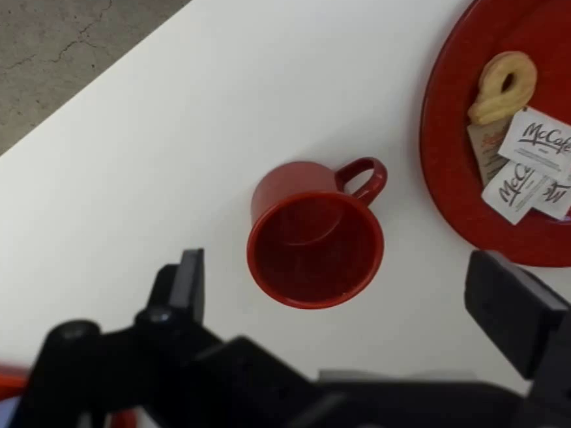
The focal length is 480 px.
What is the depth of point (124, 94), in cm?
35.3
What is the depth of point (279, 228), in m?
0.393
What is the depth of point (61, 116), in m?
0.359
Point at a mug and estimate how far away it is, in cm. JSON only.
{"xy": [316, 242], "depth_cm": 39.7}
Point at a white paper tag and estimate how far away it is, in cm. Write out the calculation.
Pixel: (542, 142)
Edges: (531, 167), (553, 119)
Span in pixels = sqrt((553 - 531)^2 + (167 - 119)^2) = 53 px
Actual span ≈ 3.7 cm
Depth = focal length * actual span / span in pixels = 480 * 3.7 / 53 = 33.5 cm
